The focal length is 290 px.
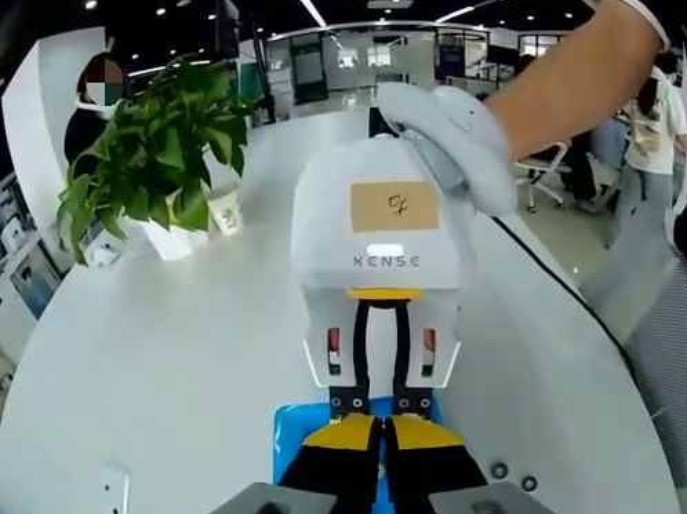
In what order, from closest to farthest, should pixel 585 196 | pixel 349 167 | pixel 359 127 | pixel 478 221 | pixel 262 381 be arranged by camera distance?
pixel 349 167 < pixel 262 381 < pixel 478 221 < pixel 359 127 < pixel 585 196

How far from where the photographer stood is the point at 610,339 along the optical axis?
22.7 cm

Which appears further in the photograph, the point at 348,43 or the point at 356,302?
the point at 348,43

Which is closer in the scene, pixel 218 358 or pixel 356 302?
pixel 356 302

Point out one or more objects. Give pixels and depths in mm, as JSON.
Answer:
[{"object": "tan sticker", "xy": [392, 204], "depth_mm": 86}]

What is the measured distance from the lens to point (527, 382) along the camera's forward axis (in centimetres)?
22.2

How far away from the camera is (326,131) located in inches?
43.05

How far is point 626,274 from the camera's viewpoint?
230 millimetres

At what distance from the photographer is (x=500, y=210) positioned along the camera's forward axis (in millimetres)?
92

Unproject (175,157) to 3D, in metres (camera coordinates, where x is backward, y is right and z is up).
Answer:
(-0.304, -0.209, 0.126)

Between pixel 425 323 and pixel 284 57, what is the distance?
5.901 metres

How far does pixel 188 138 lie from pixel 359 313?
35.9cm

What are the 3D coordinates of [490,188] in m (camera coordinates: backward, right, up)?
(-0.086, 0.048, 0.024)

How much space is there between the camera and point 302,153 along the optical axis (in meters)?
0.875

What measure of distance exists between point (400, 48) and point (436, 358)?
225.29 inches

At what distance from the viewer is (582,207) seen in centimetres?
176.9

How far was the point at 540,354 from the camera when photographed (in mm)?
242

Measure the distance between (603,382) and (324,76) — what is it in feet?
18.836
